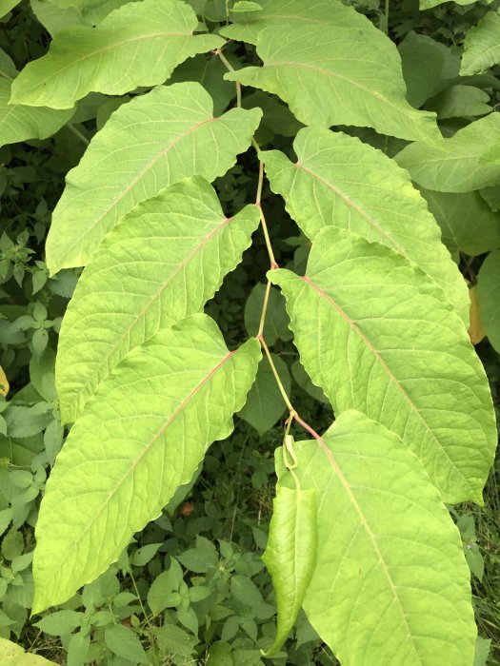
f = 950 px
longest extent of the large green leaflet located at (135, 451): 245 millimetres
depth reading for the large green leaflet located at (135, 451): 691 millimetres
